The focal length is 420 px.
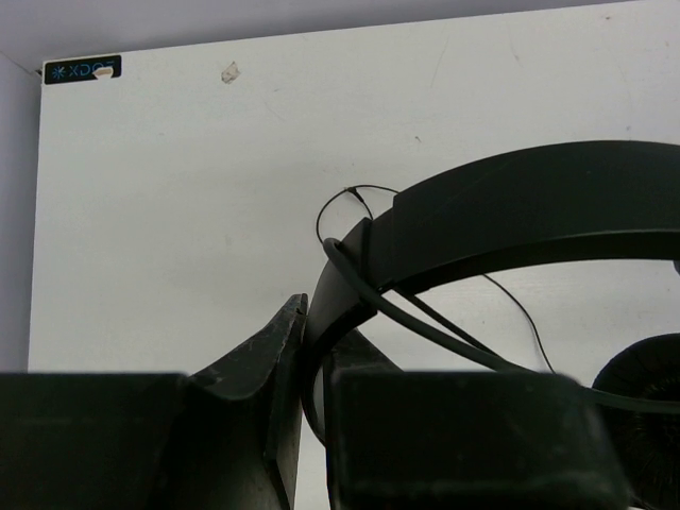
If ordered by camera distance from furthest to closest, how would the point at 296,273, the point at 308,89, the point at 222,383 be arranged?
the point at 308,89 → the point at 296,273 → the point at 222,383

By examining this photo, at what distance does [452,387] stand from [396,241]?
1.80 inches

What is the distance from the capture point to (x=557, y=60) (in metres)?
0.539

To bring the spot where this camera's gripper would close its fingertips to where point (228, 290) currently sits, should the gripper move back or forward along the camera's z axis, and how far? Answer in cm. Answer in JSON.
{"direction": "forward", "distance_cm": 36.5}

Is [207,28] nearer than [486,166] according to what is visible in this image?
No

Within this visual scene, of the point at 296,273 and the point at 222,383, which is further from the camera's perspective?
the point at 296,273

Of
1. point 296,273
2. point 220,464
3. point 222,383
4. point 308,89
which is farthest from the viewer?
point 308,89

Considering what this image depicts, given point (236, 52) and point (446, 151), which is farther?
point (236, 52)

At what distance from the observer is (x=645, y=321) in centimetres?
48.0

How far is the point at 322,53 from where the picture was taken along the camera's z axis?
56.0 cm

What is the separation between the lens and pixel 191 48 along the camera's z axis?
573 mm

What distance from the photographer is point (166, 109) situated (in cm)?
56.0

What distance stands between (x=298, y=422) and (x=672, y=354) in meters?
0.143

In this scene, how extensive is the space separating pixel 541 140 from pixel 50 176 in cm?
64.5

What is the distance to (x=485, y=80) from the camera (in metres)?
0.540

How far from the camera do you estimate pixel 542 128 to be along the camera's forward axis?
526 millimetres

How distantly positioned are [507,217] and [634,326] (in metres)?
0.532

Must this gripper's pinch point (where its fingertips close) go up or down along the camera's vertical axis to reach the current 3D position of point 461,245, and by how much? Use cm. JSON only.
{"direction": "up", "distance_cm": 1.9}

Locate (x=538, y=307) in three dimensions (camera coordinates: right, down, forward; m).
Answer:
(0.243, 0.057, 0.490)

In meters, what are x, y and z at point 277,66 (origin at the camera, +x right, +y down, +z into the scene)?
(-0.073, -0.260, 0.561)

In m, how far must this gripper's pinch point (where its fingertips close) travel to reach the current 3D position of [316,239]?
0.372

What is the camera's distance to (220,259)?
0.522 metres

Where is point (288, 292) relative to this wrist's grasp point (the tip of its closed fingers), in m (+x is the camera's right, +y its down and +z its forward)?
(-0.048, 0.024, 0.361)

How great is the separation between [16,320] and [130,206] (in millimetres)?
207

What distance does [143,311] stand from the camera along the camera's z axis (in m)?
0.517

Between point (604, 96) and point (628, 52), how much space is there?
70mm

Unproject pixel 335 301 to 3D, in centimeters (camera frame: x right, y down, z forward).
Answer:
(0.1, 0.9, 9.2)
